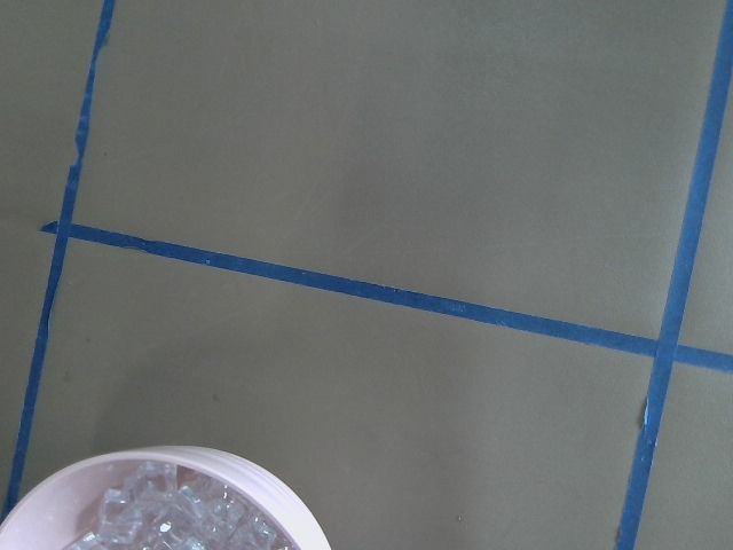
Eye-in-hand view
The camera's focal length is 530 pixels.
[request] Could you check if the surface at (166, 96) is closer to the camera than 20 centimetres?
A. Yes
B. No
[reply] B
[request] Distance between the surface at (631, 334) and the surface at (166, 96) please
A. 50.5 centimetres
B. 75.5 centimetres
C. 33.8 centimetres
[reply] C
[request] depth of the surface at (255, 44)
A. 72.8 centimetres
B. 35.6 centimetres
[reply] B
